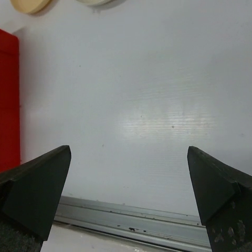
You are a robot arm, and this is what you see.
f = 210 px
**For alignment with the metal rail at (136, 218), what lateral step should the arm take, in cm? Tell me briefly.**
Just about 0.7 centimetres right.

**How far forward must the end effector still travel before its fingertips draw level with the metal rail at (136, 218), in cm? Tell me briefly.**
2.5 centimetres ahead.

